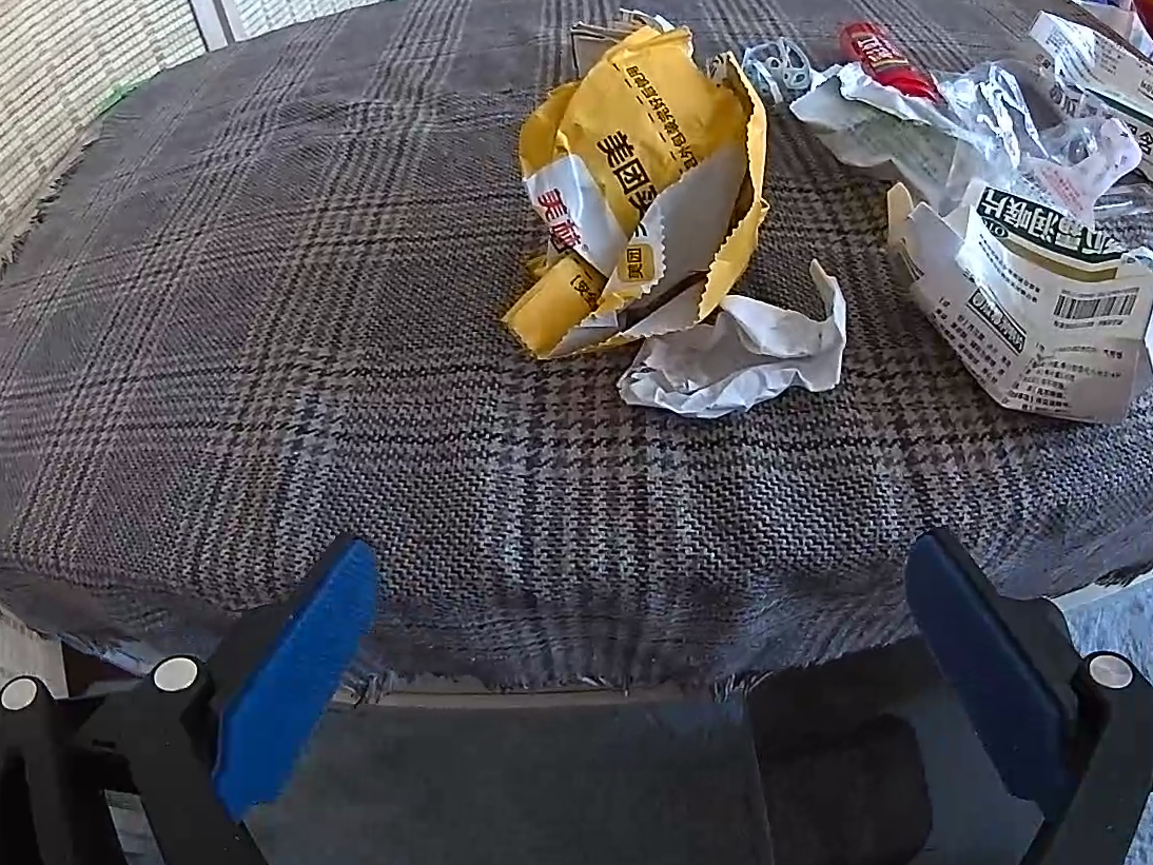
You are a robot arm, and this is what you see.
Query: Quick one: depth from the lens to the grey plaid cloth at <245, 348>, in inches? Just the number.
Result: 9.2
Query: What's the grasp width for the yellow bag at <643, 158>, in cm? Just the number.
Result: 7.2
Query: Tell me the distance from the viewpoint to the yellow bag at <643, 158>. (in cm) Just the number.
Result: 19.0
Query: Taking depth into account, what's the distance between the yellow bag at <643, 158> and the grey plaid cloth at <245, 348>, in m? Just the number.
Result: 0.182
